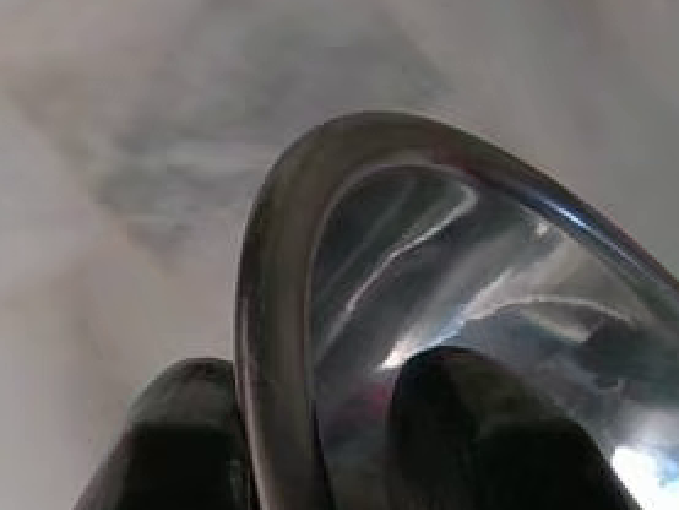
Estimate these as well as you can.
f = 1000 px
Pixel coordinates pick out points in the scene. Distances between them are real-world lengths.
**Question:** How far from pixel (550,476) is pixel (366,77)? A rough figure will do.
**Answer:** 0.74 m.

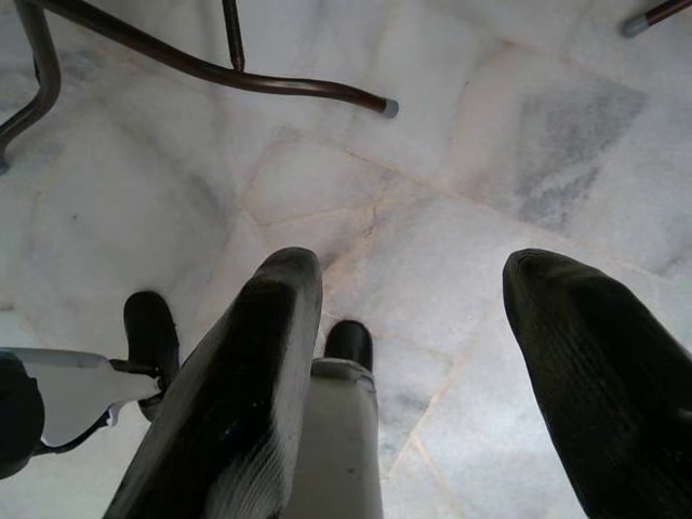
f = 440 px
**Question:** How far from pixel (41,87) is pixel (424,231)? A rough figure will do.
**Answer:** 0.54 m.

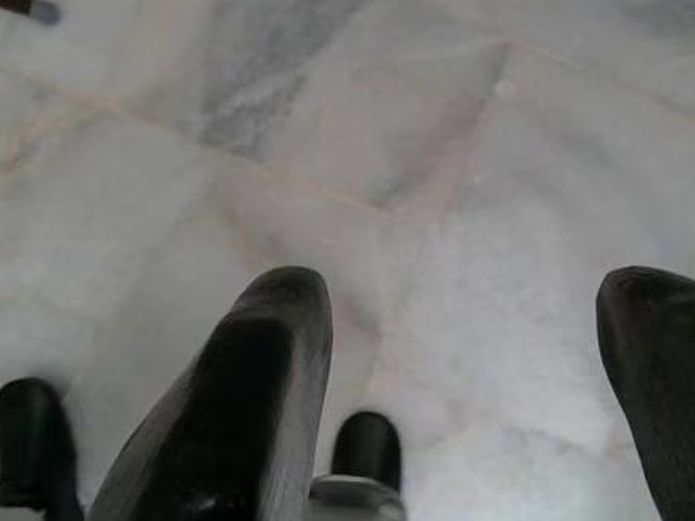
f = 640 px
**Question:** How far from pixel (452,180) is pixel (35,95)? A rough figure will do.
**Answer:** 0.51 m.

